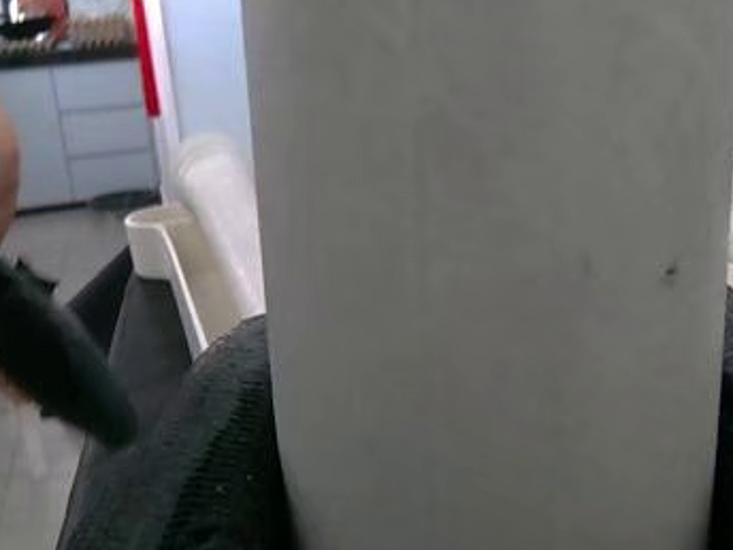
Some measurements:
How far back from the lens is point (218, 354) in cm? ~8.0 centimeters
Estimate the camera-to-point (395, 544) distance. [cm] ~6.2 centimeters
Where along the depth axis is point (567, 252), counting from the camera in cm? ~5.5 centimeters
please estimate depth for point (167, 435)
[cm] ~7.0 centimeters
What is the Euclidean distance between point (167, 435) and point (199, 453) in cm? ~0.5 centimeters
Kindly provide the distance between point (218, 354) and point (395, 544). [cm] ~2.6 centimeters
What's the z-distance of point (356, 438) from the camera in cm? ~6.1 centimeters
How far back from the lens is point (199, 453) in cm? ~6.6 centimeters
